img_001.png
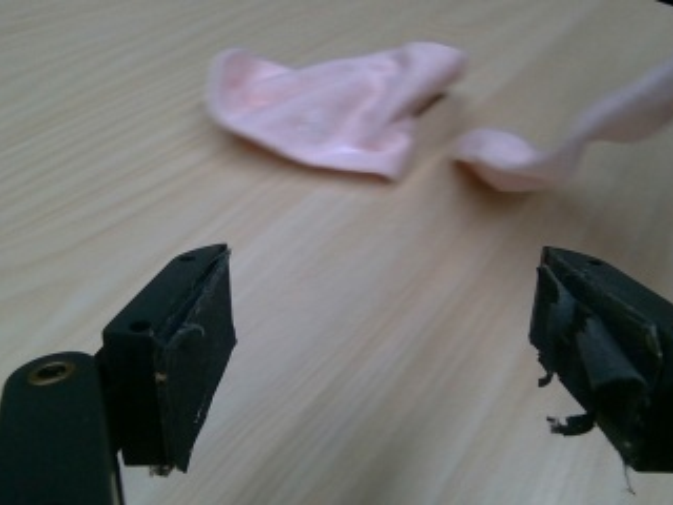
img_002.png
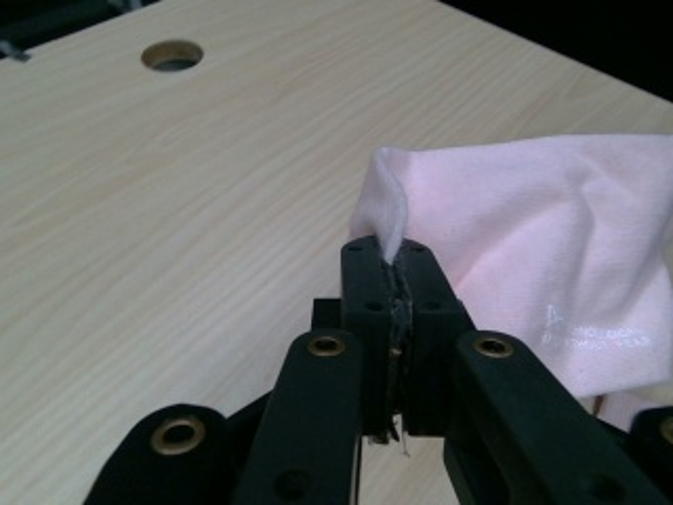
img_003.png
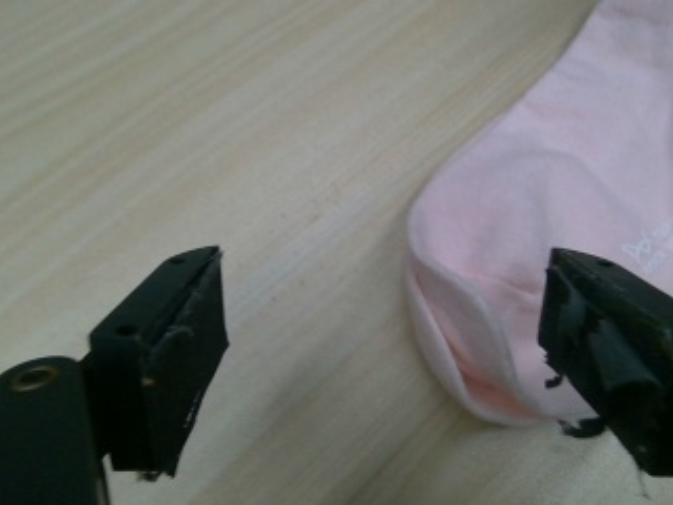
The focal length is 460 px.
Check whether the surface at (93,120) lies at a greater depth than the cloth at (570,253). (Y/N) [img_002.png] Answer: Y.
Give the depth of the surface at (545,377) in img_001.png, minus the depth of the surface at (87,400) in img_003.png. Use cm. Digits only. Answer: 8.1
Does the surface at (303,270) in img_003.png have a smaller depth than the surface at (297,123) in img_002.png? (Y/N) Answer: Y.
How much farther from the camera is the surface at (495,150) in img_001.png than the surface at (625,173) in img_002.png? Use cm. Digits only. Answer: 9.1
